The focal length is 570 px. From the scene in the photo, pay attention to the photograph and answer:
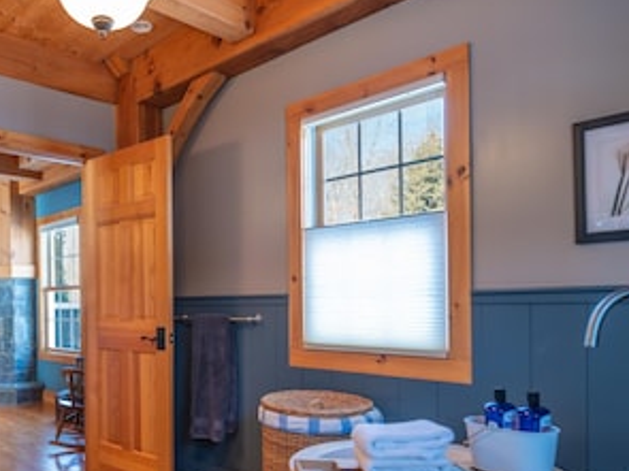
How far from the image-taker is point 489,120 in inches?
103

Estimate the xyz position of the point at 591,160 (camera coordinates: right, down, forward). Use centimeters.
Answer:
(95, -24, 237)

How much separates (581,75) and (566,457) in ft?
4.62

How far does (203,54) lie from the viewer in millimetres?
3417

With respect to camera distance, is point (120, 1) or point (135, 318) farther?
point (135, 318)

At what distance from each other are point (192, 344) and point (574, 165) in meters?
2.10

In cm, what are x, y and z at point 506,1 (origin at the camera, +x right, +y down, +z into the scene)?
(71, -90, 263)

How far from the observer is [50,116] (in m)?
3.49

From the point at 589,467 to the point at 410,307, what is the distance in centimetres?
91

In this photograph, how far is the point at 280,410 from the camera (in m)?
2.43

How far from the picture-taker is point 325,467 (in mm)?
1829

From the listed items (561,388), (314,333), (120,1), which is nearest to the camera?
(120,1)

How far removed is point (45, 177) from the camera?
5.61m

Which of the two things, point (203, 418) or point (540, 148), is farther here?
point (203, 418)

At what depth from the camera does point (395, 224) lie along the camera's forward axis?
2.84m

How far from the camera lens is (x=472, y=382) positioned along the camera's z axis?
252 cm

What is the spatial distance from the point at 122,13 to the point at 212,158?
1.79 metres

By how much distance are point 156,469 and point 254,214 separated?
1.58 metres

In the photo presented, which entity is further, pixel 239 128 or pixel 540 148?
pixel 239 128

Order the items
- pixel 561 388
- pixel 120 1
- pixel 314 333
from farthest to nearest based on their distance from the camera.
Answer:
pixel 314 333 > pixel 561 388 > pixel 120 1

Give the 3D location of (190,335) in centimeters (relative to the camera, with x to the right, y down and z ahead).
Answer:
(-79, 64, 348)

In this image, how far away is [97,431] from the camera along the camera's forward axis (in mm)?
3359

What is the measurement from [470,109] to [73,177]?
4.13m
